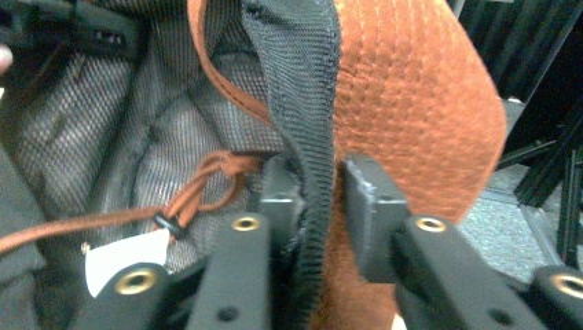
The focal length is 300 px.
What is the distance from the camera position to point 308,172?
85 mm

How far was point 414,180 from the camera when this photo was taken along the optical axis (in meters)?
0.117

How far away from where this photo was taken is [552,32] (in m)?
1.710

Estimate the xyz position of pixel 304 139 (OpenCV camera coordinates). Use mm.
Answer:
(4, -7, 88)

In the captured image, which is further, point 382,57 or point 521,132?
point 521,132

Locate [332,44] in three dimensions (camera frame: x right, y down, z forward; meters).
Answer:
(0.012, -0.035, 0.087)

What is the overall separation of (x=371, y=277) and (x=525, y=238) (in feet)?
4.401

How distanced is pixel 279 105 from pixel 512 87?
2.394 meters

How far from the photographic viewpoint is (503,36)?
1785 millimetres

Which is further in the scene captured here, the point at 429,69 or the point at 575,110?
the point at 575,110

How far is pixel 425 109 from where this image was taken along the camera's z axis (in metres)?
0.106

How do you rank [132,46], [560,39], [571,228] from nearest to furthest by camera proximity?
[132,46] < [571,228] < [560,39]

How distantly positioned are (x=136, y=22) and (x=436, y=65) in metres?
0.185

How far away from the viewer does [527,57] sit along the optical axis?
1812 mm

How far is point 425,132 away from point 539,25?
88.63 inches

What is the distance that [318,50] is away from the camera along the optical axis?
3.51 inches

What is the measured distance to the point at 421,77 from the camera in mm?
99
